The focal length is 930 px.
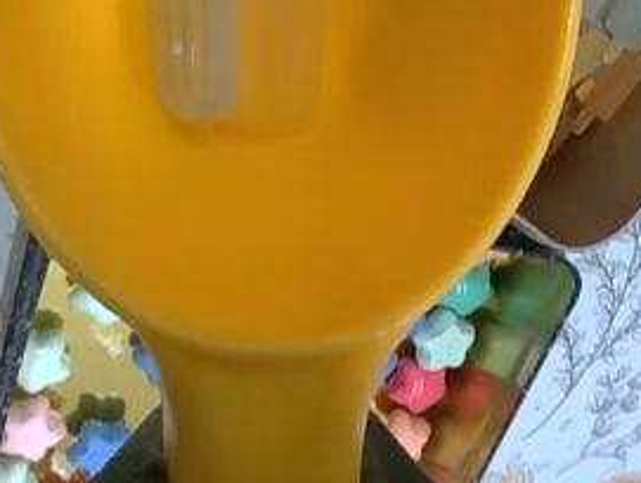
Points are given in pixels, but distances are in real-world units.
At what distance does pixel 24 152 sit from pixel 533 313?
25.8cm

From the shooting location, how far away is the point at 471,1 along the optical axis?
0.10 m

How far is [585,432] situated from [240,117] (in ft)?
1.16

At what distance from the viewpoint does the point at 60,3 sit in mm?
90

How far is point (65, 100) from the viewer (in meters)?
0.09

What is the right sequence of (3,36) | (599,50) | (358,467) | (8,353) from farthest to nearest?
1. (599,50)
2. (8,353)
3. (358,467)
4. (3,36)

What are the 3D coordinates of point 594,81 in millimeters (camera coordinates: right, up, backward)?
(91, 53, -318)

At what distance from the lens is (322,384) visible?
9.9cm

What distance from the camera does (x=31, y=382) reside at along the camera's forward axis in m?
0.30

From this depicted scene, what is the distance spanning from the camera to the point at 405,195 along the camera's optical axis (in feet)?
0.32

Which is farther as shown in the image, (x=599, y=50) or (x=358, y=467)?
(x=599, y=50)

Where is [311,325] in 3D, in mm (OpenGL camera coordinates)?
(-1, -9, -94)

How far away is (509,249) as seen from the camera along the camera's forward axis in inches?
11.87

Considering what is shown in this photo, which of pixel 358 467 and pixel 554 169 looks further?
pixel 554 169

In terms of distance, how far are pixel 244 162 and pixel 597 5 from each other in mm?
240

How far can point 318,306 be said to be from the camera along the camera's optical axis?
95mm

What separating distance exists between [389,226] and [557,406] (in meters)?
0.33

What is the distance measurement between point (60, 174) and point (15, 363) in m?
0.18

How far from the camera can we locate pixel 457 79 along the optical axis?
0.320ft

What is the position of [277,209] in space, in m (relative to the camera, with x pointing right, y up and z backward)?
(-0.005, 0.003, -0.099)

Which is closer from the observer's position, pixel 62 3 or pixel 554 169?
pixel 62 3

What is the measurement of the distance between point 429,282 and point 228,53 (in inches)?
1.23

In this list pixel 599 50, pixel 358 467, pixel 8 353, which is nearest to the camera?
pixel 358 467
